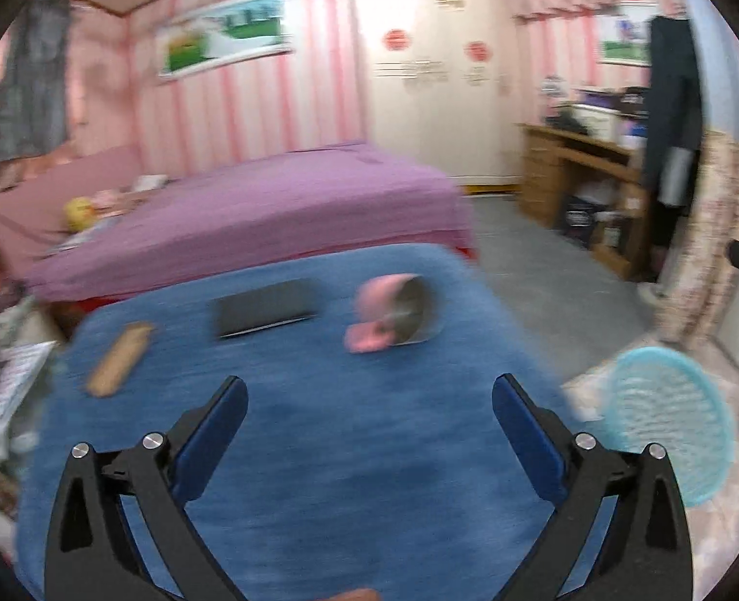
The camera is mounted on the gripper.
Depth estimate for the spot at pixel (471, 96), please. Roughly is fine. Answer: Maybe 203 centimeters.
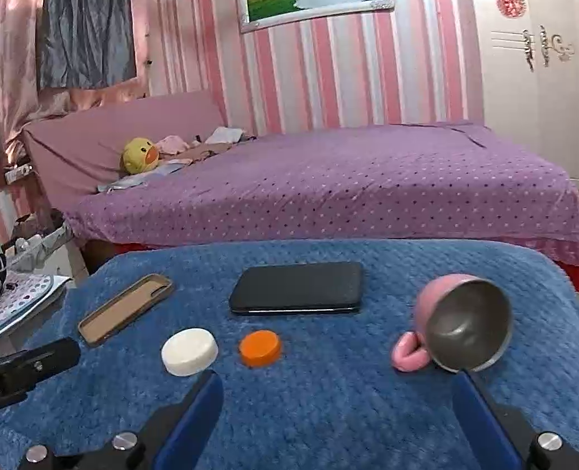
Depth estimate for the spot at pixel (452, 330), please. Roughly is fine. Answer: Maybe 27 centimeters.
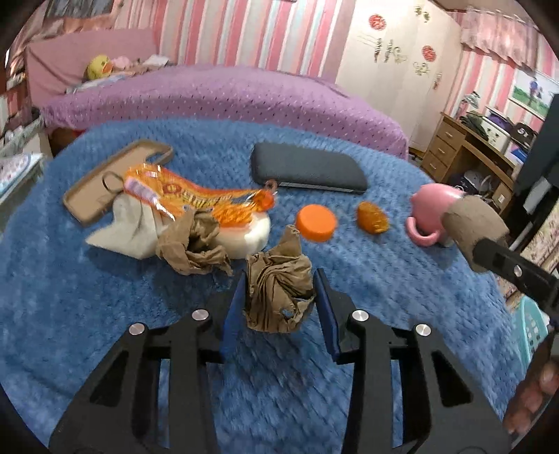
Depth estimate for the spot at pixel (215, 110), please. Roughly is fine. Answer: Maybe 77 centimeters.
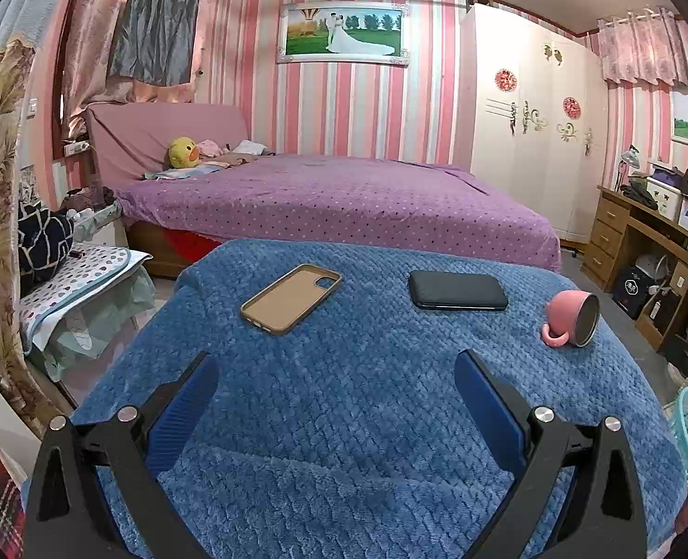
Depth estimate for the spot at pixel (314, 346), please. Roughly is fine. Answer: Maybe 31 centimeters.
